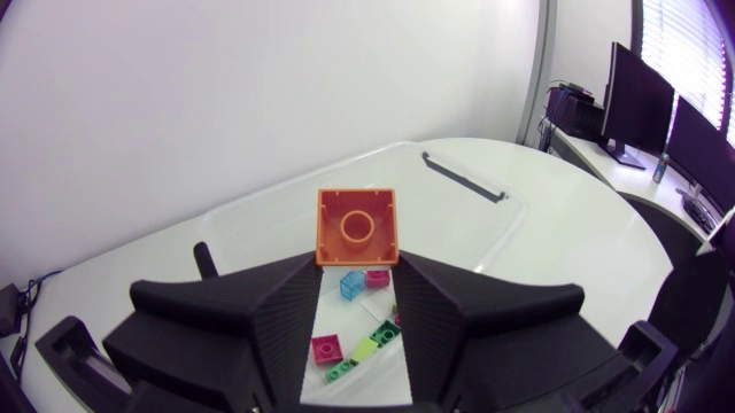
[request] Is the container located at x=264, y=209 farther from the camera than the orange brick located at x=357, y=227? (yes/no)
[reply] yes
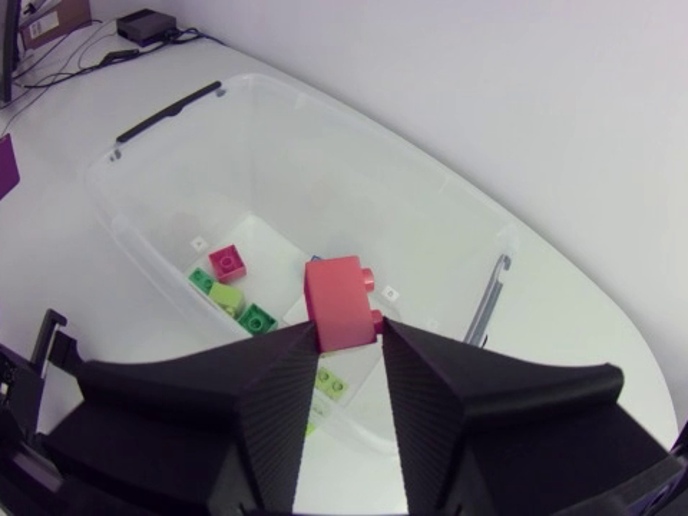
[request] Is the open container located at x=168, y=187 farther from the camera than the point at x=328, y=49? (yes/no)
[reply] no
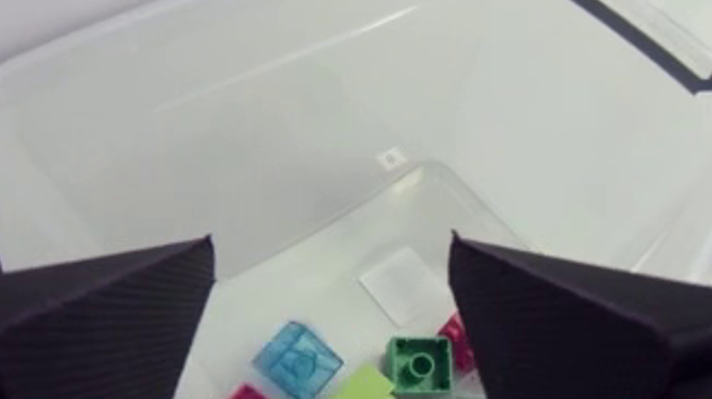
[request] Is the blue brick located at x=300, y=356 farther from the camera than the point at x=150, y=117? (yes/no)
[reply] yes
